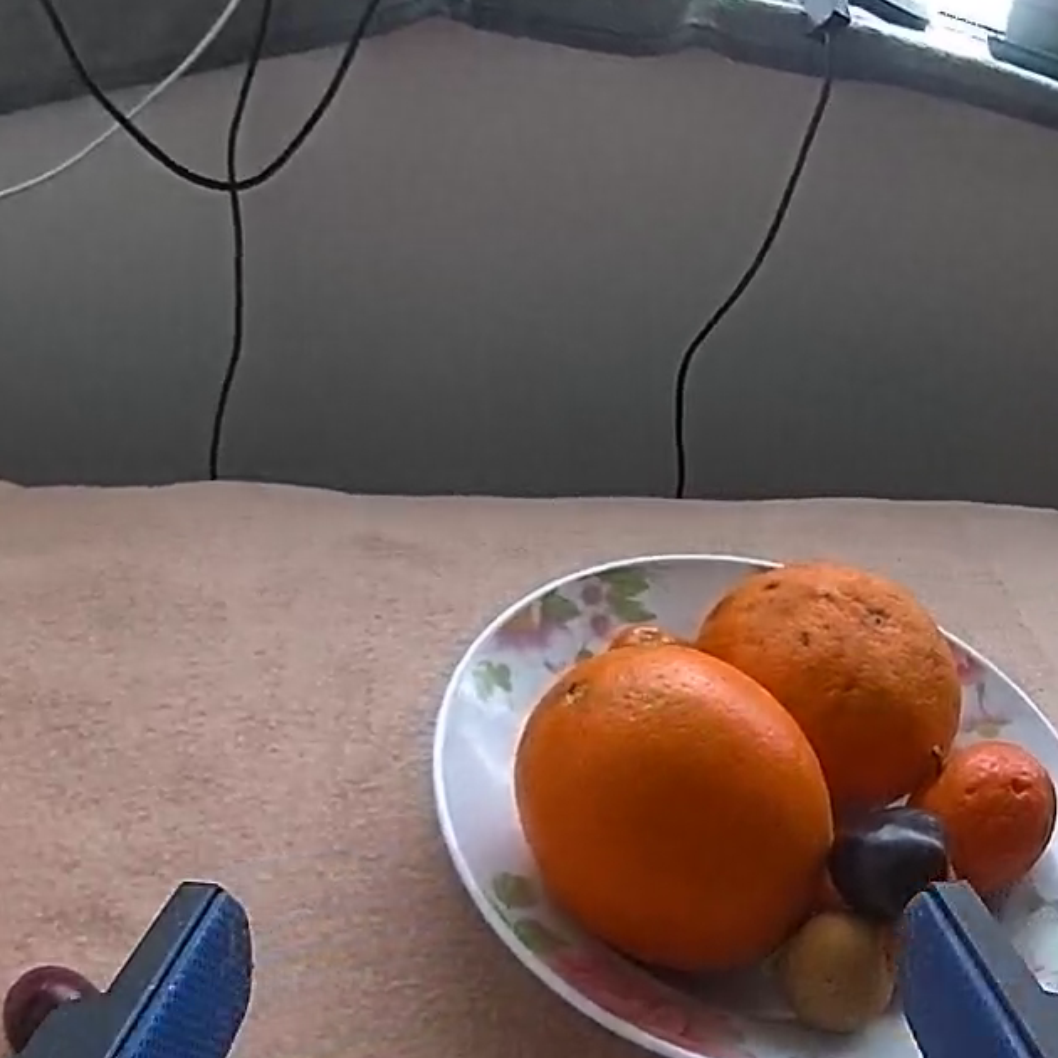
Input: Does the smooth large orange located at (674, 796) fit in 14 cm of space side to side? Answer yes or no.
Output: Yes
